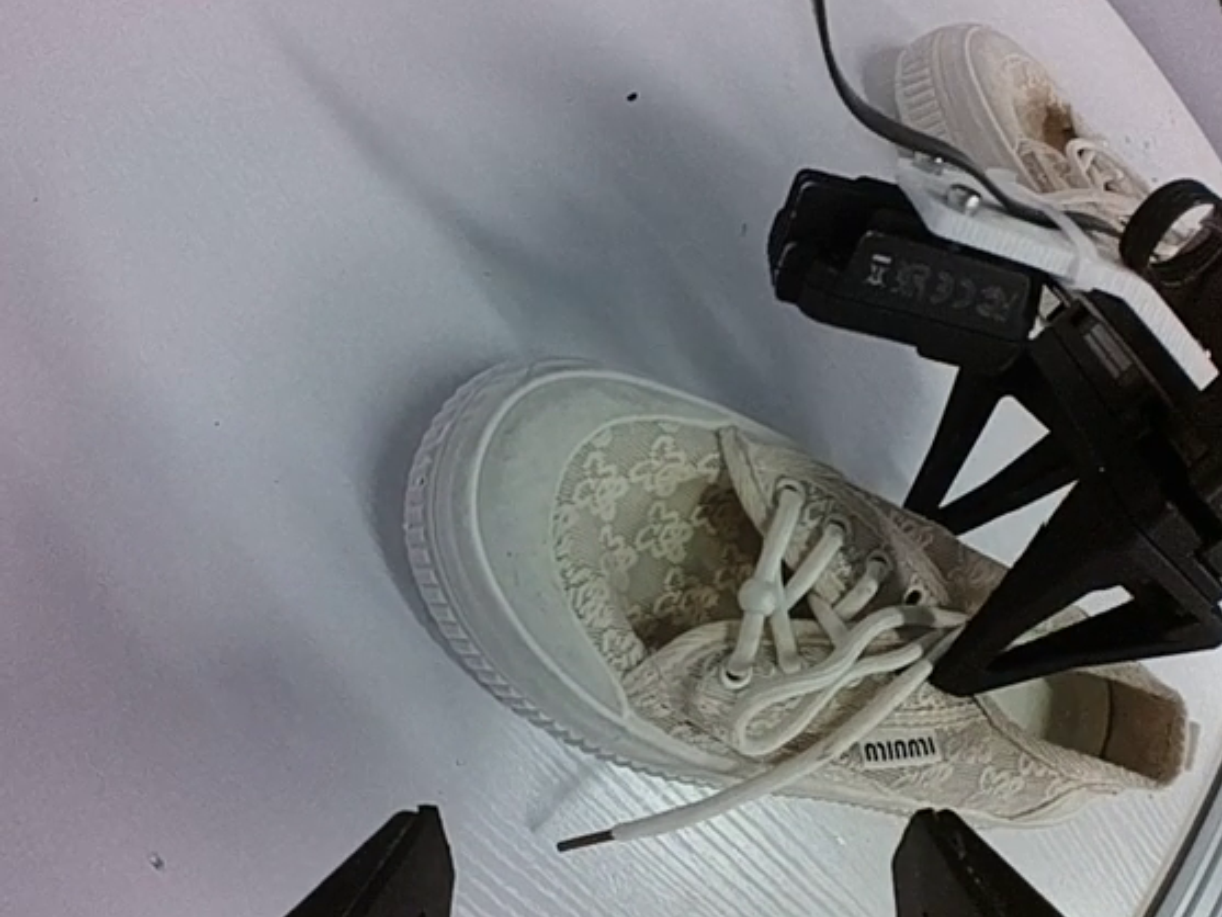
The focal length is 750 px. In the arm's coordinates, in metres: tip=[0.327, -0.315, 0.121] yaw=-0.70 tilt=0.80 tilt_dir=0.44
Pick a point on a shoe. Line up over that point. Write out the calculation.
Shoe: pixel (674, 591)
Where the gripper would land: (521, 754)
Gap right in the image ≈ 0.032 m
Gap up in the image ≈ 0.045 m
Image right, in the arm's axes = (cos(yaw), sin(yaw)) = (cos(-0.70), sin(-0.70)) = (0.765, -0.644)
Image up, in the arm's axes = (-sin(yaw), cos(yaw)) = (0.644, 0.765)
Move = gap right × image right + gap up × image up = 0.032 × (0.765, -0.644) + 0.045 × (0.644, 0.765) = (0.053, 0.014) m
New position = tip + move = (0.327, -0.315) + (0.053, 0.014) = (0.380, -0.301) m
Length of the move = √(0.053² + 0.014²) = 0.055 m
Lined up to begin with (within 0.02 m)? 0.055 ≥ 0.02, so no
